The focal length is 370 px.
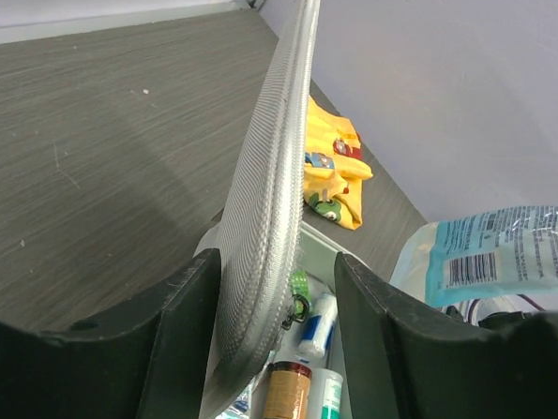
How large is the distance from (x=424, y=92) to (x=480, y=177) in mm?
213

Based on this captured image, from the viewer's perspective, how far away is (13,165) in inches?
14.29

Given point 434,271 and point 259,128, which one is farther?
point 434,271

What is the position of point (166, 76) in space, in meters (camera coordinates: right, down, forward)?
(-0.165, -0.196, 0.541)

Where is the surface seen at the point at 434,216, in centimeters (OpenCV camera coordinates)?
(36.2, 1.7, 84.9)

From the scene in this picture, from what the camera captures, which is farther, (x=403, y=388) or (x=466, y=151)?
(x=466, y=151)

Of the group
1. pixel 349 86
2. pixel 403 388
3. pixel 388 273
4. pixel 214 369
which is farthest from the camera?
pixel 349 86

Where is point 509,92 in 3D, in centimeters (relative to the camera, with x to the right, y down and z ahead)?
(41.8, -21.3, 66.0)

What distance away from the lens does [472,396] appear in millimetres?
48

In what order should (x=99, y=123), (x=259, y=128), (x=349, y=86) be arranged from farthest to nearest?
(x=349, y=86) > (x=99, y=123) > (x=259, y=128)

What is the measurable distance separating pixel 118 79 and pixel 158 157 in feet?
0.407

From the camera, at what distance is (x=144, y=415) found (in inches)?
2.73

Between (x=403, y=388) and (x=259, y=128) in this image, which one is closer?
(x=403, y=388)

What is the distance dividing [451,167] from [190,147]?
1.827ft

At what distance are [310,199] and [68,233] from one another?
1.112 ft

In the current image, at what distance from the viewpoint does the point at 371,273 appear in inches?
4.51

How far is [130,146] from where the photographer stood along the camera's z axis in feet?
1.482

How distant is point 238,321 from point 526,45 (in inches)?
28.91

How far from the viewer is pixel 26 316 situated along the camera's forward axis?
314mm

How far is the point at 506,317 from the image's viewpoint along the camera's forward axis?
1.817 feet

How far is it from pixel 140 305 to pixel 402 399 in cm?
6.1

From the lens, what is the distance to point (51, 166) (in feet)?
1.260

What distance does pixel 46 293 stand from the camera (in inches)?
13.00
